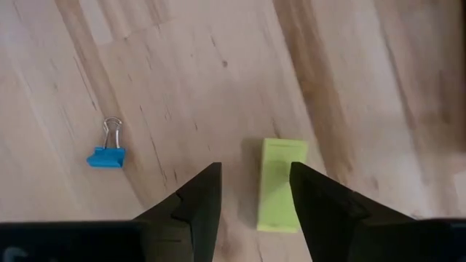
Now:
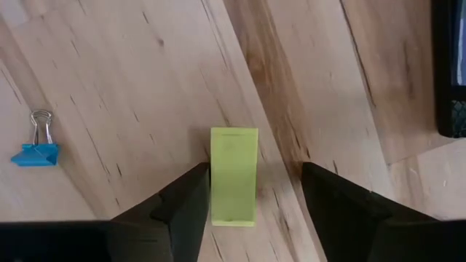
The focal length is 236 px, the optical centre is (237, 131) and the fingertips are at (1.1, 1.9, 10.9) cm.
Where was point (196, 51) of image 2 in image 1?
[256, 72]
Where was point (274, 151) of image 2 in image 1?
[319, 163]
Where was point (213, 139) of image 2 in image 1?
[265, 149]
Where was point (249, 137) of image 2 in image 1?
[298, 148]
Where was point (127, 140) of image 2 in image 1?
[186, 146]
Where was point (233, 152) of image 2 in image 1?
[282, 162]
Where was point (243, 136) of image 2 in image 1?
[293, 147]
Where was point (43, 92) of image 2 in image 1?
[117, 103]
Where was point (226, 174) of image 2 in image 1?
[274, 182]
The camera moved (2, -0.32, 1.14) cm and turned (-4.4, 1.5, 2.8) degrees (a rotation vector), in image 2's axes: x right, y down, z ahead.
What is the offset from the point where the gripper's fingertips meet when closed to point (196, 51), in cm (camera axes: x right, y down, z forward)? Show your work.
Match in image 1: (256, 72)
Lens distortion: small
Without the rotation = (256, 72) rotated by (4.4, -1.5, -2.8) degrees = (247, 52)
Parallax in x = 247 - 196 = 51 px
Pixels from centre = 247 - 237 = 10 px
Depth = (focal length · move right - pixels from centre · move ahead) / parallax = (236 · 2 - 10 · 1.14) / 51 = (472 - 11.4) / 51 = 460.6 / 51 = 9.0 cm
Right of the camera = (x - centre x) · depth / focal length = (196 - 237) · 9.0 / 236 = -1.6 cm
Down from the camera = (y - centre y) · depth / focal length = (51 - 131) · 9.0 / 236 = -3.1 cm
From the fingertips = (right, down, depth) - fingertips = (-1.6, -3.1, 9.0) - (1.1, 1.9, 10.9) = (-2.7, -5.0, -1.9) cm
Between the fingers? no
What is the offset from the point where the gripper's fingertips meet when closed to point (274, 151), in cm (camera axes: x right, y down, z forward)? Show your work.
Match in image 1: (319, 163)
Lens distortion: small
Without the rotation = (319, 163) rotated by (4.4, -1.5, -2.8) degrees = (313, 141)
Parallax in x = 313 - 274 = 39 px
Pixels from centre = 313 - 237 = 76 px
Depth = (focal length · move right - pixels from centre · move ahead) / parallax = (236 · 2 - 76 · 1.14) / 39 = (472 - 86.64) / 39 = 385.36 / 39 = 9.9 cm
Right of the camera = (x - centre x) · depth / focal length = (274 - 237) · 9.9 / 236 = 1.6 cm
Down from the camera = (y - centre y) · depth / focal length = (151 - 131) · 9.9 / 236 = 0.8 cm
From the fingertips = (right, down, depth) - fingertips = (1.6, 0.8, 9.9) - (1.1, 1.9, 10.9) = (0.5, -1.1, -1.0) cm
Between the fingers? maybe
